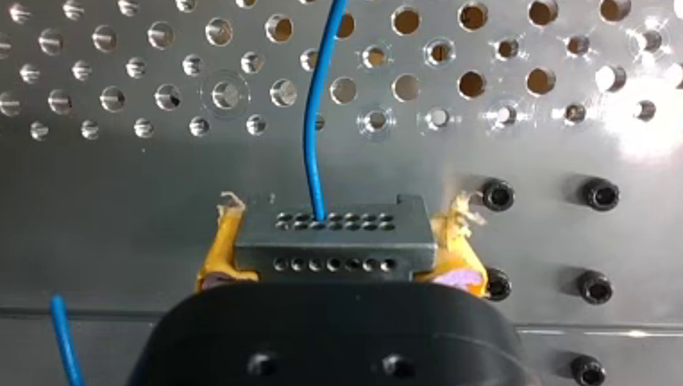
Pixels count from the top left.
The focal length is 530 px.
From where the camera stands, is pixel (623, 151) or the connector at pixel (331, 226) closer?
the connector at pixel (331, 226)
What's the z-distance of pixel (167, 229) from the camera?
approx. 19.3 cm
How far are the connector at pixel (331, 226) and pixel (92, 204) from each other?
approx. 11.5 cm
